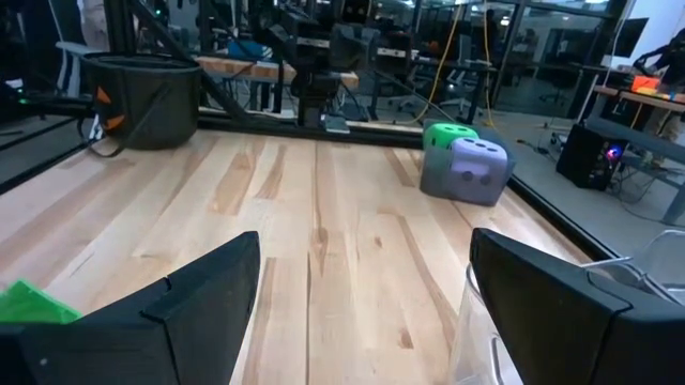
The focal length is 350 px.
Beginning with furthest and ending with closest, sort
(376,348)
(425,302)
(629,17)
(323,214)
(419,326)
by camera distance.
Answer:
(629,17) → (323,214) → (425,302) → (419,326) → (376,348)

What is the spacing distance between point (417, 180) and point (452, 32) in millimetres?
4144

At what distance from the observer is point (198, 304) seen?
6.8cm

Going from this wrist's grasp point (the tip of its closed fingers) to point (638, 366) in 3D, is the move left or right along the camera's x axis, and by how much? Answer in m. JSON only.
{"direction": "right", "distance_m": 0.036}

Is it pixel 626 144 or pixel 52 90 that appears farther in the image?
pixel 626 144

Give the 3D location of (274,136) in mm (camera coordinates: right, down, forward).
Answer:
(-138, -111, 734)

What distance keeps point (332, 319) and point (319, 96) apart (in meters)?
0.498

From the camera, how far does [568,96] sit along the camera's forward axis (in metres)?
4.679

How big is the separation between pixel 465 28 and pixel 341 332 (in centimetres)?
464.9

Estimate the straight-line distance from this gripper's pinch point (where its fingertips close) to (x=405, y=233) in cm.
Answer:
35.1

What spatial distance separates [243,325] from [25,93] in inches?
34.73

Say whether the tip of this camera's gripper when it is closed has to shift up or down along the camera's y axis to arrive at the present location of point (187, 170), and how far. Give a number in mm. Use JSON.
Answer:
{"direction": "up", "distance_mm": 47}

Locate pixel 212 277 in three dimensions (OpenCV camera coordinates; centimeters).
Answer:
(-2.7, 1.9, 7.4)

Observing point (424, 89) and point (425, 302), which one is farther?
point (424, 89)

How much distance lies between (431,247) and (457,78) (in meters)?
4.263

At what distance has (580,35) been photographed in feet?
14.365

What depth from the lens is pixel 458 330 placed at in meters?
0.315

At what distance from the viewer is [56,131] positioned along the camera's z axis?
610 millimetres

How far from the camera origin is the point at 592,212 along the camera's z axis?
2.522m

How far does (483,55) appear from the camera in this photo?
4311 mm

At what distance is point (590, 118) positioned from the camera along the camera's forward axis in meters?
3.183

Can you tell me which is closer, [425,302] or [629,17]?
[425,302]

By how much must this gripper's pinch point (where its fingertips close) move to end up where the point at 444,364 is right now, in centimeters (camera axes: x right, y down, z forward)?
(7.5, 12.5, 17.4)

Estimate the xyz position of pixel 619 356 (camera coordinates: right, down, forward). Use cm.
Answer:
(4.6, 2.8, 5.7)

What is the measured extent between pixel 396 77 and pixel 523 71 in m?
4.817

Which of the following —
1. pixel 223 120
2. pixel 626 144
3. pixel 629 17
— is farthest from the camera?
pixel 629 17

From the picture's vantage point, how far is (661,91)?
2837mm
